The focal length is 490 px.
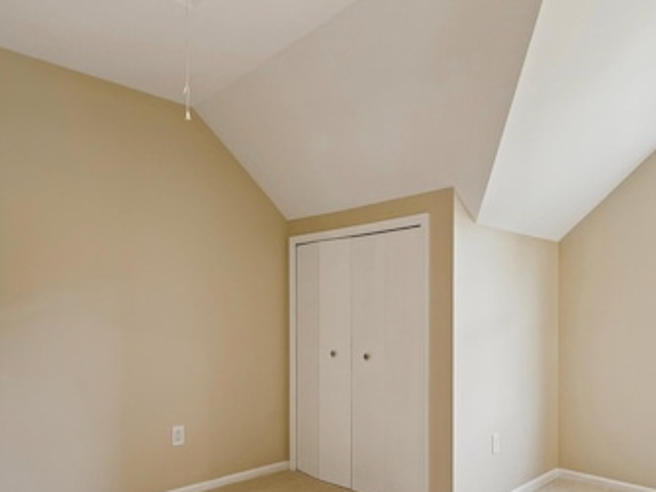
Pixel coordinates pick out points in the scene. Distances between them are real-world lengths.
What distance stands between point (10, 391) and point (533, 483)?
3.25m

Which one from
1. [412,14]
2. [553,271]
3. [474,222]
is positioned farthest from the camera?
[553,271]

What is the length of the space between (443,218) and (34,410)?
2492 mm

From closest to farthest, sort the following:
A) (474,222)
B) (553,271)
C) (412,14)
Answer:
(412,14) < (474,222) < (553,271)

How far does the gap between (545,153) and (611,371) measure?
1.66 m

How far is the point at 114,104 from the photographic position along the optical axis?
10.3 feet

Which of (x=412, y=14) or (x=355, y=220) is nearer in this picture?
(x=412, y=14)

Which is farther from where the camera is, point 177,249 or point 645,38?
point 177,249

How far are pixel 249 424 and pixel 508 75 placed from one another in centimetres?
277

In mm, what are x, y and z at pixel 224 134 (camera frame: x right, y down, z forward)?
(-700, -737, 3526)

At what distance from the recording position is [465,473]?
2.61m

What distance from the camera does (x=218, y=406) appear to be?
10.9 ft

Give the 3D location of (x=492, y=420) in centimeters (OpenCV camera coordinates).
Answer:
(103, 109, 284)

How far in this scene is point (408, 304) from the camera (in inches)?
116

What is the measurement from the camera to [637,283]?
124 inches

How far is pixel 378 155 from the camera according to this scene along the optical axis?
2.96m

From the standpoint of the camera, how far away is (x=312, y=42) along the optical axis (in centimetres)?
261

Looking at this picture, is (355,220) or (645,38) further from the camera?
(355,220)

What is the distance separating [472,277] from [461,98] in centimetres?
101

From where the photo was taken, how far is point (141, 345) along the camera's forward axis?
3032mm

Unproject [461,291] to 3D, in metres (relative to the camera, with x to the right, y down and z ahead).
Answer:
(0.78, 0.28, 2.76)

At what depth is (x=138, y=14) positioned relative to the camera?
8.14 ft

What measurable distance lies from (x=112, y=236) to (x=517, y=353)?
266 centimetres
